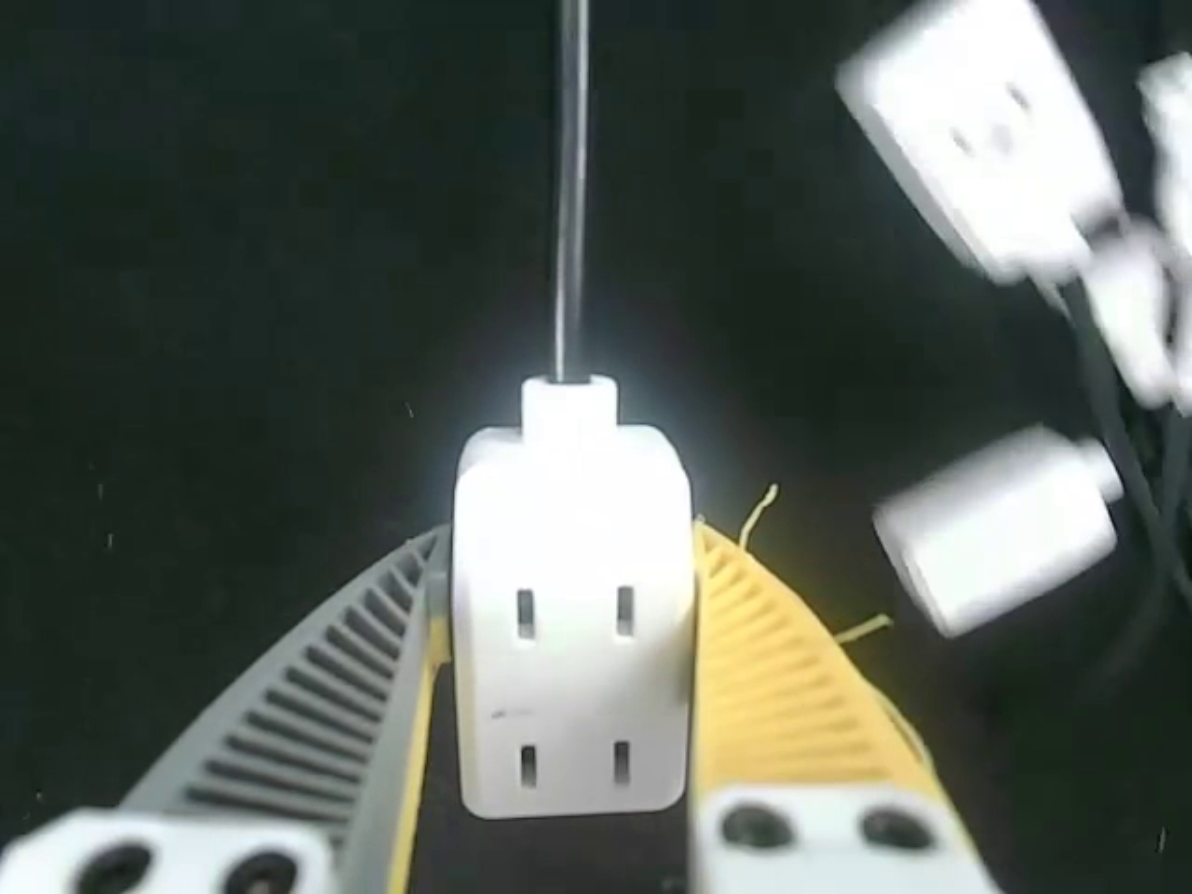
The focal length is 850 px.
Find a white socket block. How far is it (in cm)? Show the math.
Position in the image: (572, 557)
Edges: (573, 386), (573, 812)
Apparent span = 812 - 386 = 426 px
True span ≈ 6.2 cm
Distance from the camera = focal length * true span / apparent span = 850 * 6.2 / 426 = 12.4 cm
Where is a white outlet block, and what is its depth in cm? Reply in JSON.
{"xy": [965, 101], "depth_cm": 16.9}
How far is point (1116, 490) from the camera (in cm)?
21.2
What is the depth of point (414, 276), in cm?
18.7
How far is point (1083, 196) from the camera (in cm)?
18.1
